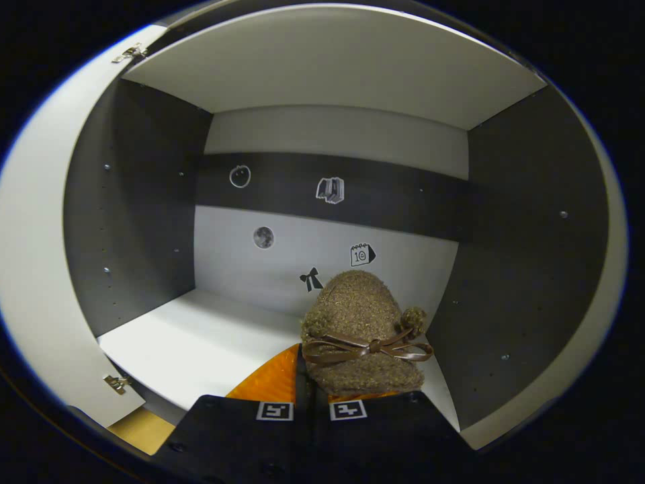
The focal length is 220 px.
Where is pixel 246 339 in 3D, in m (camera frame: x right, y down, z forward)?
(-0.115, 0.170, 0.282)

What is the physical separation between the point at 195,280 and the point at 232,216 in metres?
0.191

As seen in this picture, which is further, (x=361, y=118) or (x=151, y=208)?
(x=361, y=118)

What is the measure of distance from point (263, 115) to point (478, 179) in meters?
0.388

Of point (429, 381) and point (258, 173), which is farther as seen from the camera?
point (258, 173)

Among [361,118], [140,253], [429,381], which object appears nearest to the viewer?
[429,381]

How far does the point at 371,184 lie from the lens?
0.320m

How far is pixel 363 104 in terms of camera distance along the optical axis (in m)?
0.289

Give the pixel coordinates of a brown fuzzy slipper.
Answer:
(361,333)

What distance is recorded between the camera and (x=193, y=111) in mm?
278

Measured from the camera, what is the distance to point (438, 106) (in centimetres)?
23.4

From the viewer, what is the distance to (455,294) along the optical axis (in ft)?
0.941

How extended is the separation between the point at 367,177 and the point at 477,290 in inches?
9.82

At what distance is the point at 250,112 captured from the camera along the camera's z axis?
32.6 centimetres

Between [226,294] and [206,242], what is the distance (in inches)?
5.01

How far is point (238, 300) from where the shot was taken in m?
0.391

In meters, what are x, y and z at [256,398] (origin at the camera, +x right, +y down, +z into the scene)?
(-0.029, 0.081, 0.069)

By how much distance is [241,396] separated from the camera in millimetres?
69
